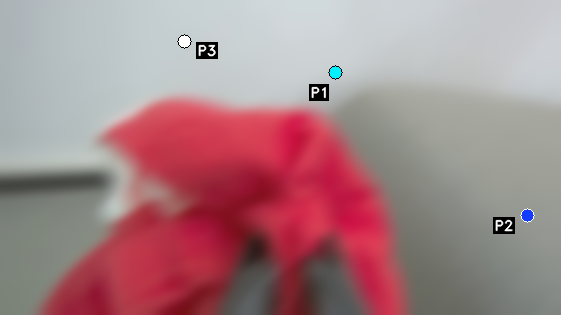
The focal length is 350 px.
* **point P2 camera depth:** 0.42 metres
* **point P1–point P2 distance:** 0.43 metres
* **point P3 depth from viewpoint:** 0.55 metres
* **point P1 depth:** 0.72 metres
